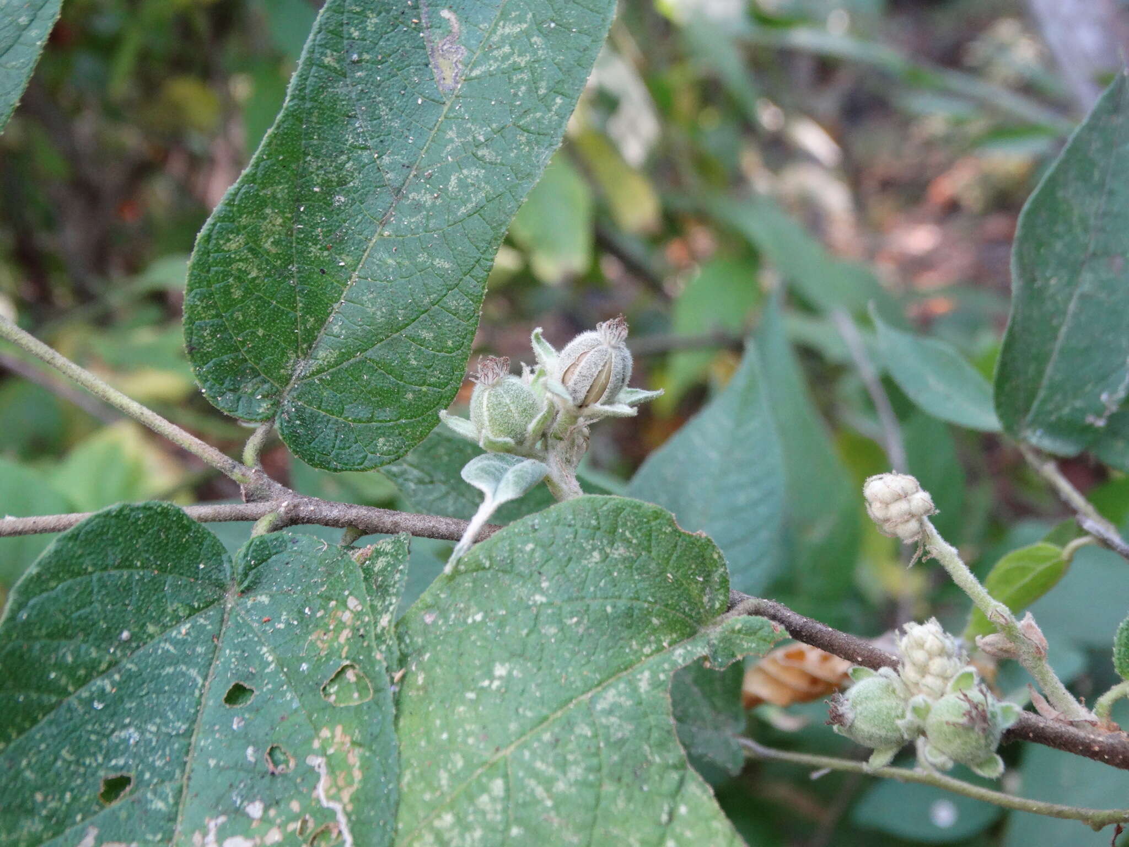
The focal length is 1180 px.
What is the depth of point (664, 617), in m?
0.107
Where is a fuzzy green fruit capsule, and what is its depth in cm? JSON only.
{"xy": [968, 727], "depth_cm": 10.1}
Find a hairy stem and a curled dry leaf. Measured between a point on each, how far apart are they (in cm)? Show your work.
Hairy stem: pixel (1005, 626), depth ~ 10.8 cm
Curled dry leaf: pixel (793, 676), depth ~ 13.7 cm
Difference in the image plane ~ 1.8 cm
Depth difference = 13.7 - 10.8 = 2.9 cm
Distance = sqrt(difference in the image plane**2 + depth difference**2) = sqrt(1.8**2 + 2.9**2) = 3.4 cm
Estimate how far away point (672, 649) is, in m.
0.106
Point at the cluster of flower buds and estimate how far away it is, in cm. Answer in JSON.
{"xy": [550, 392], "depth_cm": 10.9}
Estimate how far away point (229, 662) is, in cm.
10.5
